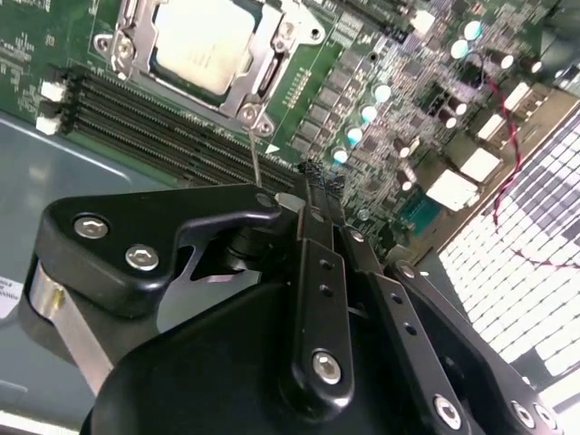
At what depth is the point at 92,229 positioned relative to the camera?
7.2cm

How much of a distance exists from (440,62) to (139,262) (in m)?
0.179

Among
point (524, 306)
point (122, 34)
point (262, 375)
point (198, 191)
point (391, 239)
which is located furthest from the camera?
point (391, 239)

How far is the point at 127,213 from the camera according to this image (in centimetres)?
8.0

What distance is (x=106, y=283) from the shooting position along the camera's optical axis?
0.066 metres

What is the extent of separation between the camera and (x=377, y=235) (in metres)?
0.242

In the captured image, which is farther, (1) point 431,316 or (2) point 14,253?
(2) point 14,253

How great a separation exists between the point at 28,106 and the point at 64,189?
0.061 meters

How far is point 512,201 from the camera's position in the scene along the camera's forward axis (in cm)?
17.2

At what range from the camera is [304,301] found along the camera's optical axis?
2.99 inches

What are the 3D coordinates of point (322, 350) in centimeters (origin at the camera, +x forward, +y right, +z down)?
(6.6, 0.6, 2.5)

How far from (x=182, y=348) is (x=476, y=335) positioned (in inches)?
3.11

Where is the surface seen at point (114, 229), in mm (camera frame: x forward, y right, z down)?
(74, -36, 3)

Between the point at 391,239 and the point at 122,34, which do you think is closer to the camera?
the point at 122,34

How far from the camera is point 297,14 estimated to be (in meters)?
0.173

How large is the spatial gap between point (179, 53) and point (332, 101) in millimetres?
81

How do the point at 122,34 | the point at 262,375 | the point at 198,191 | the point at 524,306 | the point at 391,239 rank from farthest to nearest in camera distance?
1. the point at 391,239
2. the point at 122,34
3. the point at 524,306
4. the point at 198,191
5. the point at 262,375

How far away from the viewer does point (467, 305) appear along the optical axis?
17.0 centimetres

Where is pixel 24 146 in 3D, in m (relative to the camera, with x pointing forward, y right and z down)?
(0.195, -0.144, -0.038)

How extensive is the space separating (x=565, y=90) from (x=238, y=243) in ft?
0.555

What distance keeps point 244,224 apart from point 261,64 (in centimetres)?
11.1

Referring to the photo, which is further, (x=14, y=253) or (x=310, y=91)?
(x=310, y=91)

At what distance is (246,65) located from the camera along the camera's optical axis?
0.182 meters
